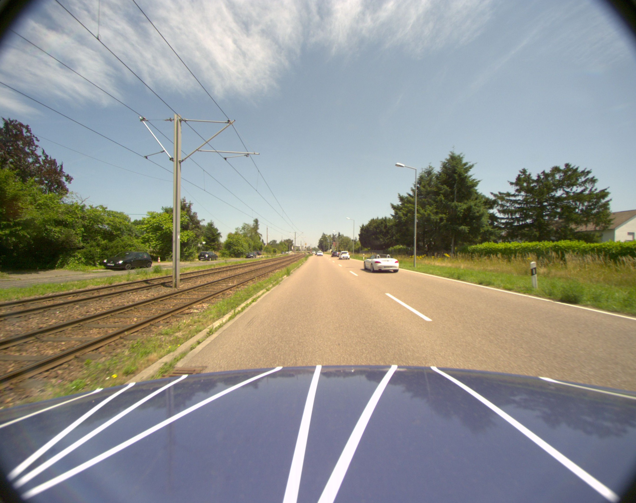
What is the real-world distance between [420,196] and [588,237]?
21.9 m

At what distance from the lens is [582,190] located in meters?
30.9

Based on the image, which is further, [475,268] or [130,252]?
[130,252]

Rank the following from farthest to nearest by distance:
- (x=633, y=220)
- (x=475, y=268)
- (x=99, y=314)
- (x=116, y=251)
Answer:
(x=633, y=220), (x=116, y=251), (x=475, y=268), (x=99, y=314)

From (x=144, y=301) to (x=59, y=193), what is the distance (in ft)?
67.3

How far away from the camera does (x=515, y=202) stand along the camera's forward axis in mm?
35495

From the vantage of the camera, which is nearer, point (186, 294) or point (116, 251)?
point (186, 294)

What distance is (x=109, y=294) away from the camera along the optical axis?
9011 mm

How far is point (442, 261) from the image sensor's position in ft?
69.7

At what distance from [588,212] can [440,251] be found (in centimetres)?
1894

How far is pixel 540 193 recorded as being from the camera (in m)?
32.4

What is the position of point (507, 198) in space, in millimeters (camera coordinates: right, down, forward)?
(30649, -9090, 36340)

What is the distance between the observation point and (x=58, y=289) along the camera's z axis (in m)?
8.65

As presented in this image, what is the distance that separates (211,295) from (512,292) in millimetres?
11292

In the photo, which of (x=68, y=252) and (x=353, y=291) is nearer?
(x=353, y=291)

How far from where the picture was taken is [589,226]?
38564mm

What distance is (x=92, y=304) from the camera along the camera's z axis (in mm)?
7019

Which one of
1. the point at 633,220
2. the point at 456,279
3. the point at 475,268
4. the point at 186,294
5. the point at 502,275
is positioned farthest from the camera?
the point at 633,220

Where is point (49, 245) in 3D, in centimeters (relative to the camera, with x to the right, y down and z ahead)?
(-1991, -63, 1651)

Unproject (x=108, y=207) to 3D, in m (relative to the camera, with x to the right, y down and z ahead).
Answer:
(-19.39, -4.24, 20.54)

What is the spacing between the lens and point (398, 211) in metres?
36.0

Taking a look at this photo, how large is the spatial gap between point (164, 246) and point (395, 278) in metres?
28.0

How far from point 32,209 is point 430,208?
36.5m
